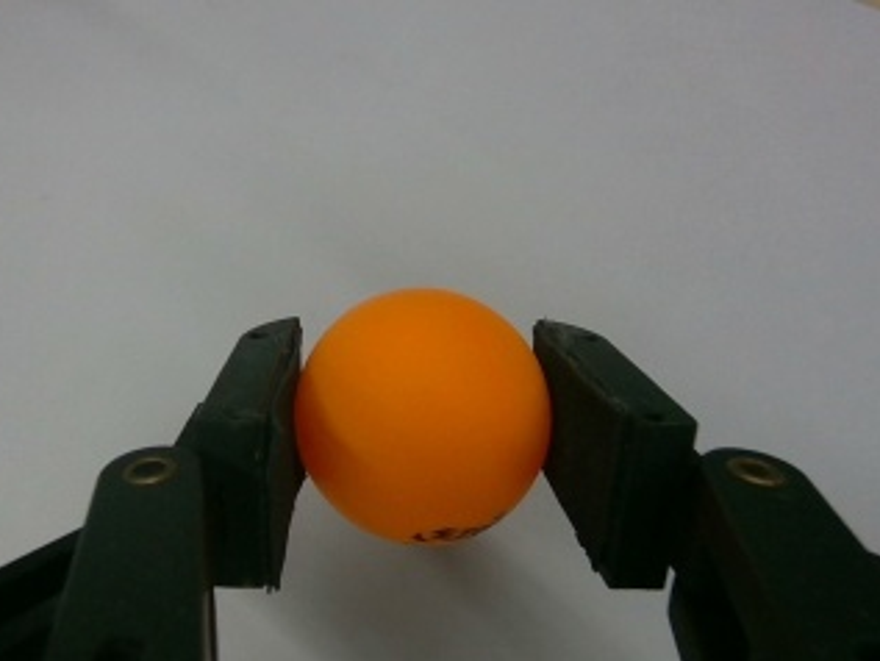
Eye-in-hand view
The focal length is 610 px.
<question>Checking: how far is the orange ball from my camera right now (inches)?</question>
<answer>3 inches</answer>
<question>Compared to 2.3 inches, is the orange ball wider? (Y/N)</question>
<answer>N</answer>
